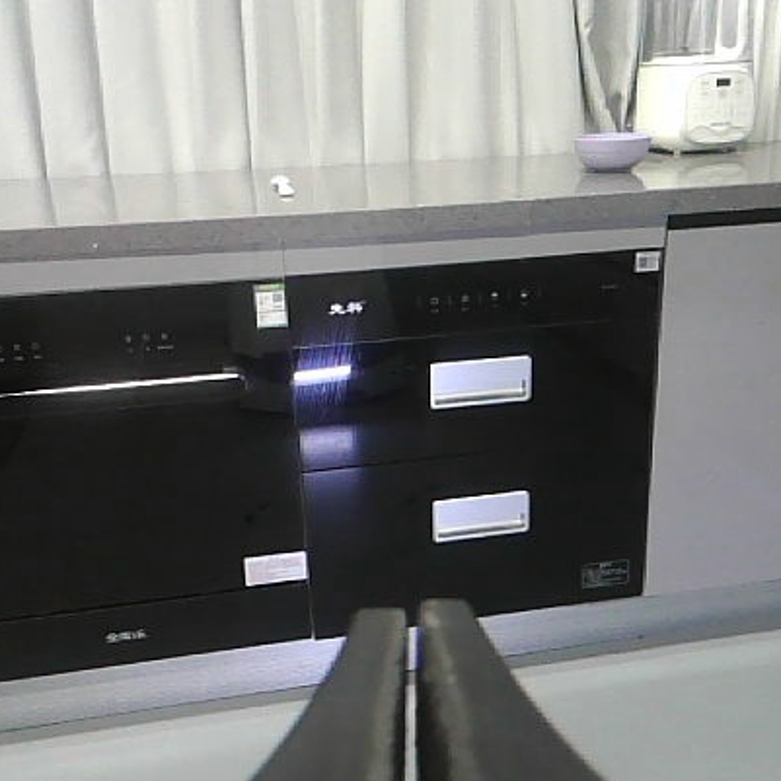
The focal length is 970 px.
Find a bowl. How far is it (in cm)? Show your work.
Position in the image: (602, 150)
Edges: (577, 150), (647, 150)
Apparent span = 647 - 577 = 70 px
Physical span ~ 11.6 cm
Distance = focal length * physical span / apparent span = 970 * 11.6 / 70 = 160.7 cm
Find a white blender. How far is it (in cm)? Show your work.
Position in the image: (696, 76)
Edges: (637, 76), (752, 76)
Apparent span = 752 - 637 = 115 px
Physical span ~ 21.6 cm
Distance = focal length * physical span / apparent span = 970 * 21.6 / 115 = 182.2 cm
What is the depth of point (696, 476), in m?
1.670
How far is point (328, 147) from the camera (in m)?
1.960
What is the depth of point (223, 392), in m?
1.428
